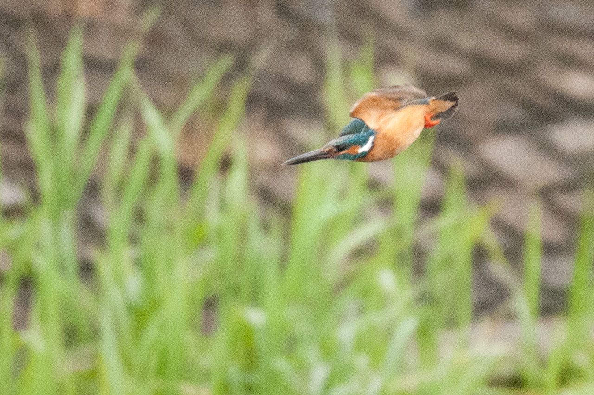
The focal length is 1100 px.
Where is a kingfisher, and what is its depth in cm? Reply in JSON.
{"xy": [385, 124], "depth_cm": 92.8}
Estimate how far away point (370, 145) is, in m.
0.931
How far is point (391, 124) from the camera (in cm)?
92.1
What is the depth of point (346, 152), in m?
0.951
